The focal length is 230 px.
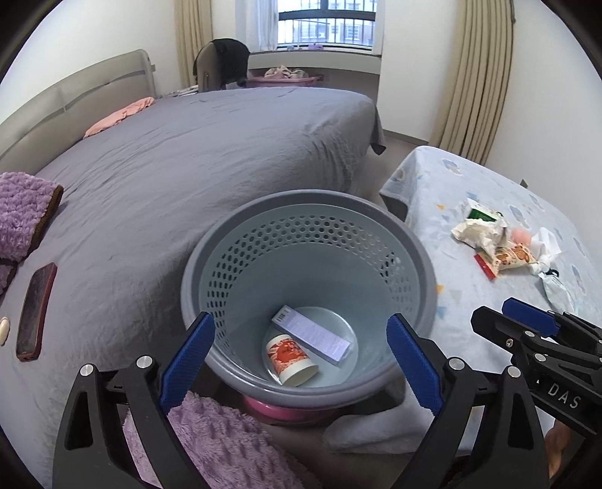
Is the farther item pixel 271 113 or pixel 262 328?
pixel 271 113

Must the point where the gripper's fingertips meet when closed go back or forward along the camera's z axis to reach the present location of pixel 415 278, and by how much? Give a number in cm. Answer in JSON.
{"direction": "forward", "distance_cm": 10.1}

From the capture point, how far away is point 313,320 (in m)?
0.439

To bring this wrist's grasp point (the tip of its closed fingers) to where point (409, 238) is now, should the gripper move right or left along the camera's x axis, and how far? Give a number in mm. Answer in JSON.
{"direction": "right", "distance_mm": 125}

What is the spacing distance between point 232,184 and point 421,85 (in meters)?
1.949

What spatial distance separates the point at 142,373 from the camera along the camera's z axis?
57 mm

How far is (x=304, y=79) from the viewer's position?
5.730 ft

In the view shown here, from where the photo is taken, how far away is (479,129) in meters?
1.233

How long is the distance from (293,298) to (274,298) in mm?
42

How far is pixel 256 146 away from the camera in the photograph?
416 mm

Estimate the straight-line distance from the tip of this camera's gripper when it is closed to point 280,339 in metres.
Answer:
0.280

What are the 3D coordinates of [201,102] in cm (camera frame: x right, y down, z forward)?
(-52.1, -77.5, 93.0)

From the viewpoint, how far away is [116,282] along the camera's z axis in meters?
0.199

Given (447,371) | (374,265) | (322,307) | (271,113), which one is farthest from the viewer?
(271,113)

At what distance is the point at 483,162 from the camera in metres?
1.399

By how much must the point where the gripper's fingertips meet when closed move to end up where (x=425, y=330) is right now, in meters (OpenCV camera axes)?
(0.108, 0.033, 0.042)

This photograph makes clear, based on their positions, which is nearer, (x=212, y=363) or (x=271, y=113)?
(x=212, y=363)

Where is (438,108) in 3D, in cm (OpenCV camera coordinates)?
(114.5, -120.2, 140.5)

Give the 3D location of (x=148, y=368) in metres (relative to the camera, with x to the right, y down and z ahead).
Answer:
(-0.054, 0.041, 0.060)

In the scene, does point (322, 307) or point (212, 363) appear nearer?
point (212, 363)

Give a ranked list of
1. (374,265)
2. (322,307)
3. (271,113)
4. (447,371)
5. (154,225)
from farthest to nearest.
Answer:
(271,113) > (322,307) > (374,265) > (154,225) > (447,371)

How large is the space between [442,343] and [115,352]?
34.0 cm

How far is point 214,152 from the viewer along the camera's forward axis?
15.74 inches

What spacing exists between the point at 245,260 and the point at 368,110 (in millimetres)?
927

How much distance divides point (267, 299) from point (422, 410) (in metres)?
0.310

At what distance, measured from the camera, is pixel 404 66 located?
4.208ft

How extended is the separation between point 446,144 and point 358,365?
75.66 inches
